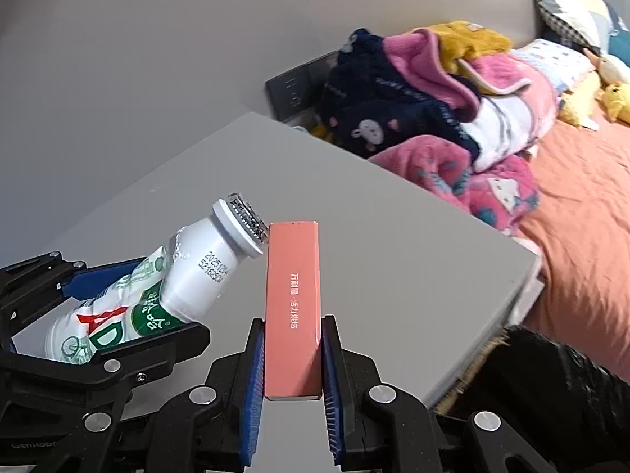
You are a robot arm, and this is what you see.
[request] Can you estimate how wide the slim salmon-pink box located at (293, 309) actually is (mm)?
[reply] It's about 19 millimetres across.
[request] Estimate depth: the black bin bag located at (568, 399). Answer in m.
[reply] I'd estimate 0.255 metres.
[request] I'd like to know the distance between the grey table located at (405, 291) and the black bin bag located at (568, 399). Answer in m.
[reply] Best guess: 0.245 metres.
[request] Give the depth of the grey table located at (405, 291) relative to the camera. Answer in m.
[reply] 0.265 metres, roughly.
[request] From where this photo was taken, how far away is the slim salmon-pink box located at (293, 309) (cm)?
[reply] Depth: 11.4 centimetres.
